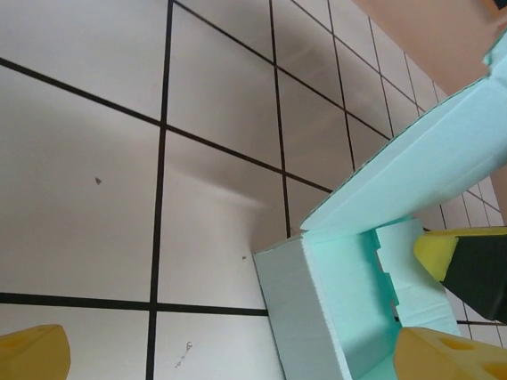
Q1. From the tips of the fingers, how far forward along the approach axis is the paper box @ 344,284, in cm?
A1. The fingertips would draw level with the paper box @ 344,284 after a forward move of 14.6 centimeters.

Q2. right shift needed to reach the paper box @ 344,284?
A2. yes

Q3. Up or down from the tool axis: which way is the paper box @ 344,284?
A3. In the tool frame, pointing straight at the paper box @ 344,284 requires the gripper to move down.

